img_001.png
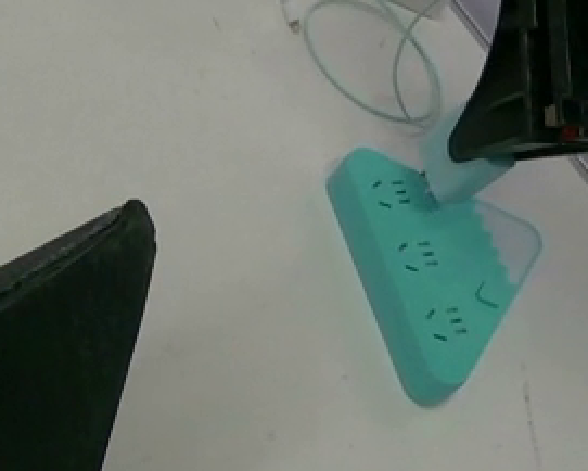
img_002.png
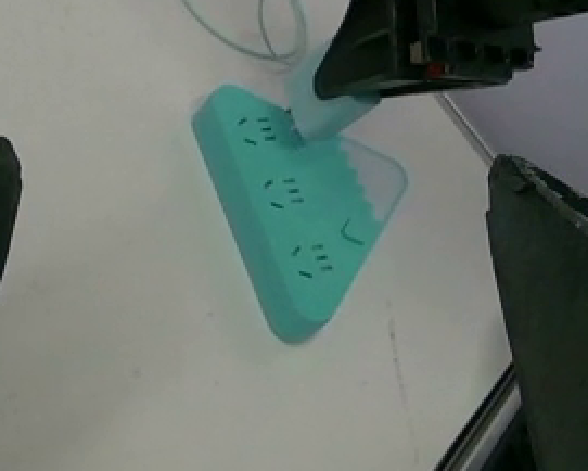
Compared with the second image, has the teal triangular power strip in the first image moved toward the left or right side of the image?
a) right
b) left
a
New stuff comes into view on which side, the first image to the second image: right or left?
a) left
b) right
b
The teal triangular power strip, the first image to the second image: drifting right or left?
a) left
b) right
a
